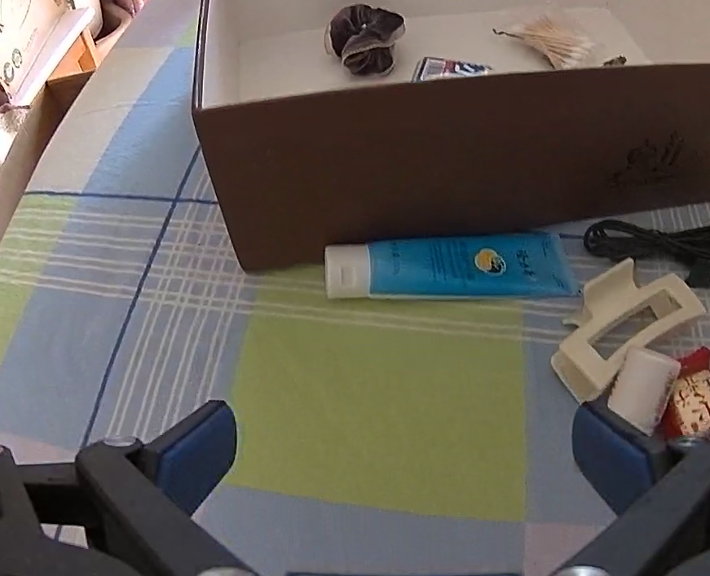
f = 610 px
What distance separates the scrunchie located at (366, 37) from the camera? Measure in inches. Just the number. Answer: 16
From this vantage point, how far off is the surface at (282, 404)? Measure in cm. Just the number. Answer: 30
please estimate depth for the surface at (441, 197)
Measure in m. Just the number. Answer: 0.31
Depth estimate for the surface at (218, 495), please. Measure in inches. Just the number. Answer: 11
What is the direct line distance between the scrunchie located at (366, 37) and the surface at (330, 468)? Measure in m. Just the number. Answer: 0.29
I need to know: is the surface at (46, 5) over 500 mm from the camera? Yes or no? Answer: yes
